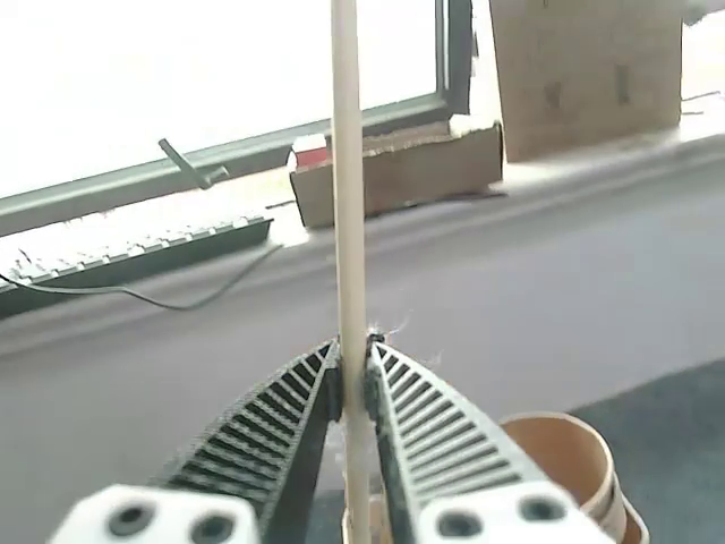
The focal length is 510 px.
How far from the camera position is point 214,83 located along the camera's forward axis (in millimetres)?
698

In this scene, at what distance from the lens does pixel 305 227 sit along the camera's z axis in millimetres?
434

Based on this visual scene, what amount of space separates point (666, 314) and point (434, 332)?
0.26 meters

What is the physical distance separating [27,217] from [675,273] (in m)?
0.81

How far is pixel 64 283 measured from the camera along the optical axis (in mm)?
393

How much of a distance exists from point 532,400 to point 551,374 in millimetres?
35

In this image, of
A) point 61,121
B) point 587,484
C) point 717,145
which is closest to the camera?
point 587,484

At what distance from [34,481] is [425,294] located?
1.329 ft

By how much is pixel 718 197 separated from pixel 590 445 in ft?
1.26

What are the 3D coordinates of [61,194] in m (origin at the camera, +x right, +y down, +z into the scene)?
(-0.413, -0.105, 0.706)

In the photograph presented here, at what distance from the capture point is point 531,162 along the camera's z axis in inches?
19.39

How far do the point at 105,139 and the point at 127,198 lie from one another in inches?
3.28

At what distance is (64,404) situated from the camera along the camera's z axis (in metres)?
0.46

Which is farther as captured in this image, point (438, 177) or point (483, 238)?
point (483, 238)

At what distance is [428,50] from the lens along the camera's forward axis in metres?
0.74

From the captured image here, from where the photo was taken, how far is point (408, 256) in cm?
47.5

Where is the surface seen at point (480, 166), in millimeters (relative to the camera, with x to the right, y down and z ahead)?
(100, -88, 429)

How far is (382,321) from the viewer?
0.49m

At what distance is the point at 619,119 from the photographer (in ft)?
1.65

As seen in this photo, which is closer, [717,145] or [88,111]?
[717,145]

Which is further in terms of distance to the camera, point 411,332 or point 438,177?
point 411,332

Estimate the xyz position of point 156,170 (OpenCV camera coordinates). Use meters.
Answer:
(-0.289, -0.141, 0.723)

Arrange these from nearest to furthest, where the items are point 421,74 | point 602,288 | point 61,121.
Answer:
point 602,288
point 61,121
point 421,74
